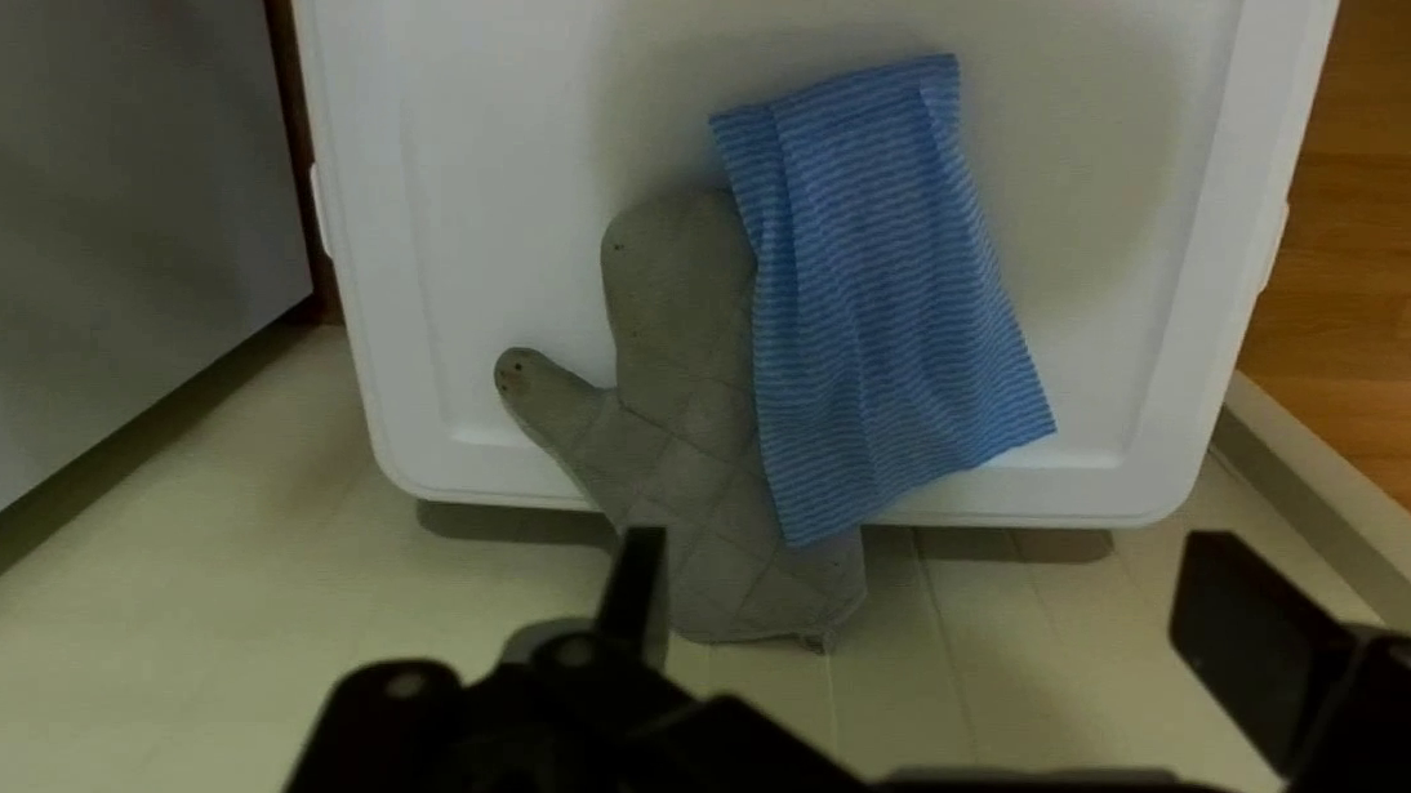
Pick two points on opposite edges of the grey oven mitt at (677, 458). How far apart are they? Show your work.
Real size: about 27.3 cm
Endpoints: (601, 260), (748, 641)
Apparent size = sqrt((748 - 601)^2 + (641 - 260)^2) = 408 px
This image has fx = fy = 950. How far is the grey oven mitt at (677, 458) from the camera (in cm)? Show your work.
Distance = focal length * real size / apparent size = 950 * 27.3 / 408 = 63.6 cm
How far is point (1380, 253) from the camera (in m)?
1.139
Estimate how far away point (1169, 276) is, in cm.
58.2
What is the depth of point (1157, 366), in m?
0.607
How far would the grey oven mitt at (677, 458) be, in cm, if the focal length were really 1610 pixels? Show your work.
Distance = focal length * real size / apparent size = 1610 * 27.3 / 408 = 107.7 cm
